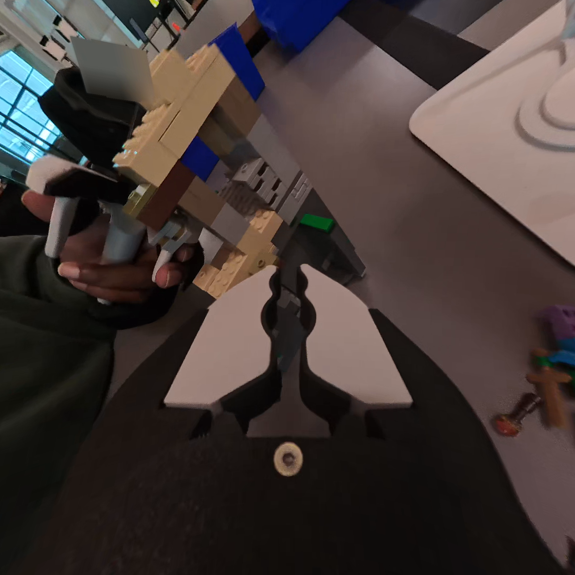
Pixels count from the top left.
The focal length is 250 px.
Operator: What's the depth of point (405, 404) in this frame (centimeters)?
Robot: approximately 6.4 cm
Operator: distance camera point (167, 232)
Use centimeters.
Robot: approximately 13.2 cm
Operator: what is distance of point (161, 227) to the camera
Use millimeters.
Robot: approximately 116 mm
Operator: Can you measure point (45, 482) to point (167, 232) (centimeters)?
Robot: approximately 36.4 cm
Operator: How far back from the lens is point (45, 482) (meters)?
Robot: approximately 0.288 m
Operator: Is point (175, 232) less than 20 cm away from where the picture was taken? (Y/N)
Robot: Y
